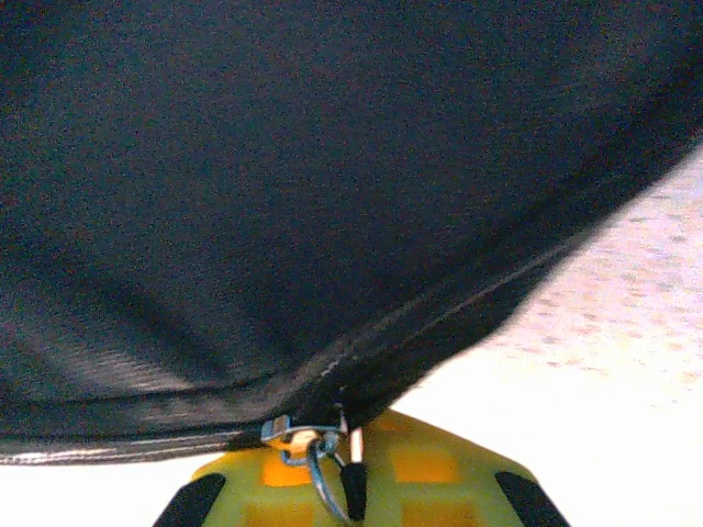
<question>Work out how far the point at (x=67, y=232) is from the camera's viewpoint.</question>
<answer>About 17.3cm.</answer>
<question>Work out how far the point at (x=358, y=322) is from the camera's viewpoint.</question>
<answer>About 15.9cm.</answer>
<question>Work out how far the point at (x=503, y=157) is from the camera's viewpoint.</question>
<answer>About 15.0cm.</answer>
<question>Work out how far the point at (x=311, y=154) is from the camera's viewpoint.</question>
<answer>About 16.1cm.</answer>
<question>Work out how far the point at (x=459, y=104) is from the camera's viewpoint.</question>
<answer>About 15.2cm.</answer>
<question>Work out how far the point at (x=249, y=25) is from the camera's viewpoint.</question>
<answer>About 15.8cm.</answer>
